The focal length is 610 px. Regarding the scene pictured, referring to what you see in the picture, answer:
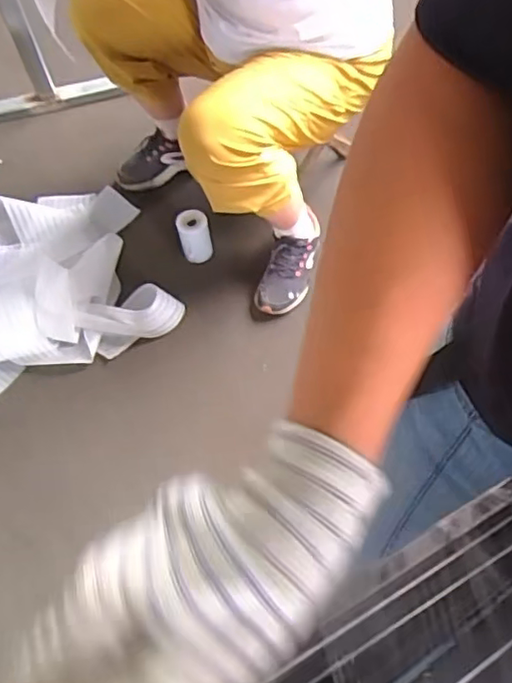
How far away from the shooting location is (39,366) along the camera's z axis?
4.256 ft

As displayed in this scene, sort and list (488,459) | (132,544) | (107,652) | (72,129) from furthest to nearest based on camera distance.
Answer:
(72,129), (488,459), (132,544), (107,652)

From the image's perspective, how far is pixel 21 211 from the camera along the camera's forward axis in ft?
4.939

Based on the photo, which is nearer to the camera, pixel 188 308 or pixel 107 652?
pixel 107 652

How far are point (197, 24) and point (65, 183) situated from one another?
771 millimetres

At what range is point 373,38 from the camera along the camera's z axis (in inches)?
46.14

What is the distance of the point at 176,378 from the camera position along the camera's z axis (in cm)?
129.4

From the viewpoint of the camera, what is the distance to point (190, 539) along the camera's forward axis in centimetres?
19.0

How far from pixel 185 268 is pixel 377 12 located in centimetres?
63.7

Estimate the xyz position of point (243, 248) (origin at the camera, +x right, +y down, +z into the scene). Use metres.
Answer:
(-0.029, -0.209, 1.423)

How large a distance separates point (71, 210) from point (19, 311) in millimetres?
344

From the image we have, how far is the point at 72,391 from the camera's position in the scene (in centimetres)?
127.6

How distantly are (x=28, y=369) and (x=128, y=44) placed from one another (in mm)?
670

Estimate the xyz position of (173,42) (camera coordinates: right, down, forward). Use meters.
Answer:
(-0.154, -0.564, 1.221)

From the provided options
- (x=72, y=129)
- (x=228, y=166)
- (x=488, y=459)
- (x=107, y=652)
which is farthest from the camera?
(x=72, y=129)

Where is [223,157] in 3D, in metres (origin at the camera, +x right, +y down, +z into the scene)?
(-0.053, -0.298, 1.028)

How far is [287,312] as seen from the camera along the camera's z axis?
4.395 ft

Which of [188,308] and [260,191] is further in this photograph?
[188,308]

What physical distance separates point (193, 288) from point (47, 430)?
1.452ft

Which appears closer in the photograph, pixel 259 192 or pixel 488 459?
pixel 488 459

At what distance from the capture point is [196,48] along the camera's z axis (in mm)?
1249

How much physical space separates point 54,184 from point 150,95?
0.590 meters

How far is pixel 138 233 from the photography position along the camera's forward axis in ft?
4.891
